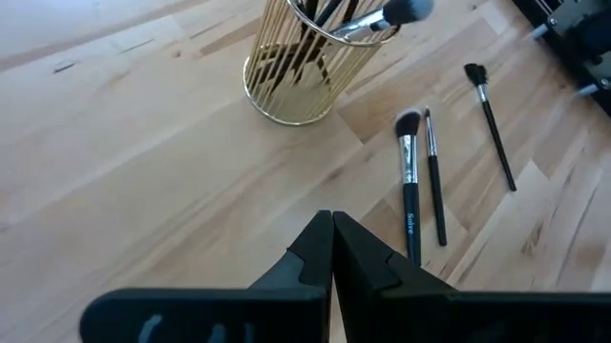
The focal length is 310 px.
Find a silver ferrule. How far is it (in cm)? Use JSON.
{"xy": [406, 139], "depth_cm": 28.1}
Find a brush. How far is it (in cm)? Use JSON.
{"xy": [474, 70], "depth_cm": 35.6}
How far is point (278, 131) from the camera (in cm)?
24.5
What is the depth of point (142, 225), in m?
0.19
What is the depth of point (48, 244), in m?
0.17
